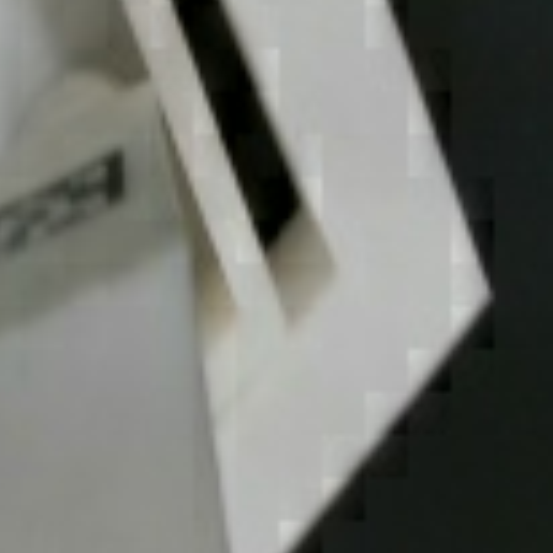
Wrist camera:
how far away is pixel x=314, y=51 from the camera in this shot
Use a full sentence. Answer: From the viewpoint of this photo, pixel x=314, y=51 is 15.1 cm away.
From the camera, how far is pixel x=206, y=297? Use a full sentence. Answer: Pixel x=206, y=297 has a depth from the camera of 15.9 cm.
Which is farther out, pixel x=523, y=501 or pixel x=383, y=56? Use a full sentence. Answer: When pixel x=523, y=501 and pixel x=383, y=56 are compared by camera distance, the farther is pixel x=523, y=501.
